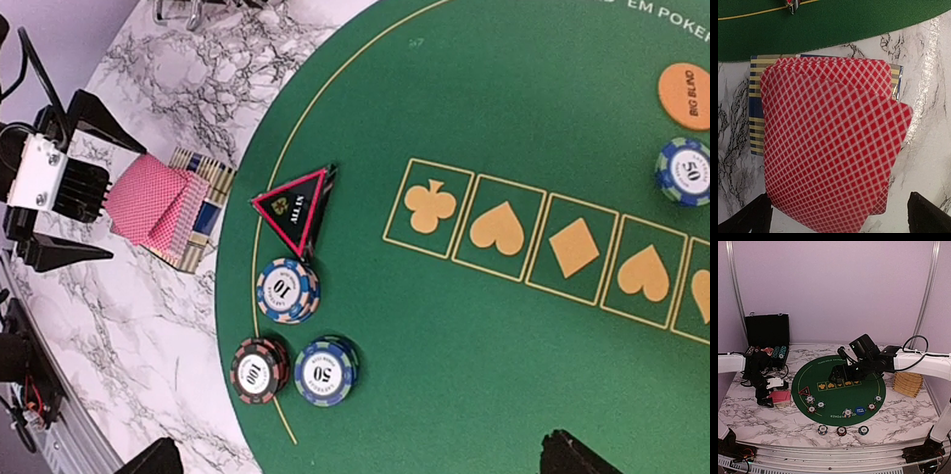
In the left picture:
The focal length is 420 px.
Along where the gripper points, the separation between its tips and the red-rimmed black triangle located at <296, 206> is 201 mm.
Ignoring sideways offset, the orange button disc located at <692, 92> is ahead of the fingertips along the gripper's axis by 157 mm.
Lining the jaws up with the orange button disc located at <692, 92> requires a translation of 211 mm to the right and 94 mm up.
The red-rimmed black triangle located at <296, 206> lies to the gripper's left.
